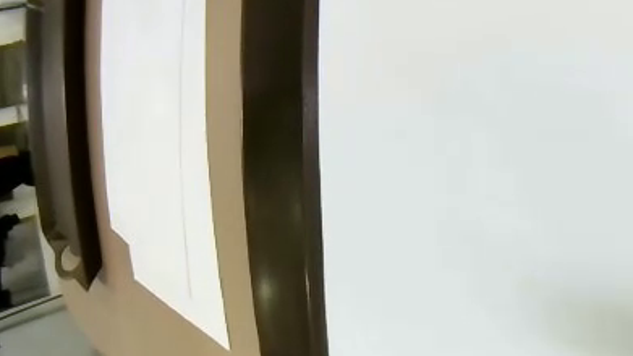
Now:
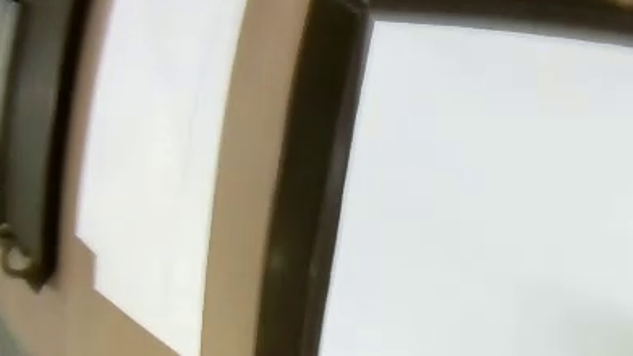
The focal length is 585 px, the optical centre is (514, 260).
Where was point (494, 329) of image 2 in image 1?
[503, 291]
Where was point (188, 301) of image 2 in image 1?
[209, 284]
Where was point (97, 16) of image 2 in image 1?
[92, 8]
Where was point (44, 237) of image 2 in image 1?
[80, 235]
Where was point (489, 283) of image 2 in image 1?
[489, 236]
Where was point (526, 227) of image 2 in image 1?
[522, 159]
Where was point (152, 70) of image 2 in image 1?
[142, 50]
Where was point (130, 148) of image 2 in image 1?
[136, 133]
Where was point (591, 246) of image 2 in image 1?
[604, 176]
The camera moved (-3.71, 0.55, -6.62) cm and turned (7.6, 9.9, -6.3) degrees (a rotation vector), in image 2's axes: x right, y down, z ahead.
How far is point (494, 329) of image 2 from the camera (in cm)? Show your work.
Match in image 1: (503, 291)
Lens distortion: small
With the camera's turn undone = (503, 291) rotated by (-7.6, -9.9, 6.3) degrees = (392, 364)
Parallax in x = 392 - 494 = -102 px
Pixels from centre = 392 - 514 = -122 px
Depth = (focal length × move right - pixels from centre × move ahead) / parallax = (585 × (-3.71) - (-122) × (-6.62)) / (-102) = (-2170.35 - 807.64) / (-102) = -2977.99 / (-102) = 29.2 cm
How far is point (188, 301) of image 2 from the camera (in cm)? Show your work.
Match in image 1: (209, 284)
Lens distortion: too large to triangulate
Depth by eye ≈ 41.5 cm
